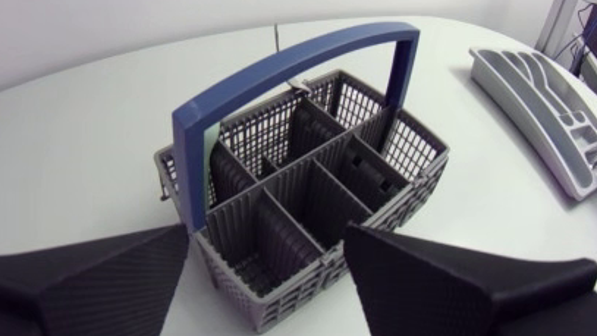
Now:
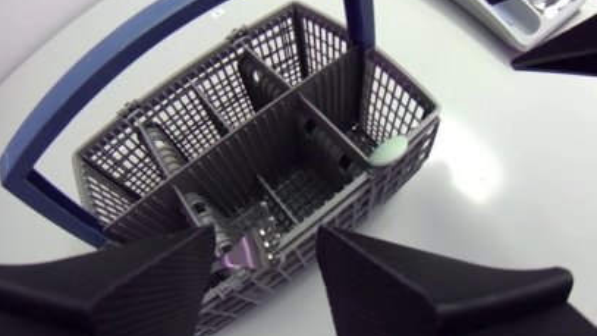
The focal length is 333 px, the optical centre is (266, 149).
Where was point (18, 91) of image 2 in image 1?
[121, 76]
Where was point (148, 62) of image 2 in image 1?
hidden
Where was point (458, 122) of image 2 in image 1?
[528, 242]
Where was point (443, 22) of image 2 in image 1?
[525, 162]
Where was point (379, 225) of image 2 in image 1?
hidden
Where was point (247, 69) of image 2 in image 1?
moved
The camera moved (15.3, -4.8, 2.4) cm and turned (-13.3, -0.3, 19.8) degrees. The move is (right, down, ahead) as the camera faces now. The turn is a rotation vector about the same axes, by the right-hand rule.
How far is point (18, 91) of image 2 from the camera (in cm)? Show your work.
In image 1: (121, 76)
Lens distortion: too large to triangulate
Estimated depth ≈ 48.4 cm
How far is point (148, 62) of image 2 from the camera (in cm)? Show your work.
In image 1: hidden, so can't triangulate
Estimated depth ≈ 42.8 cm
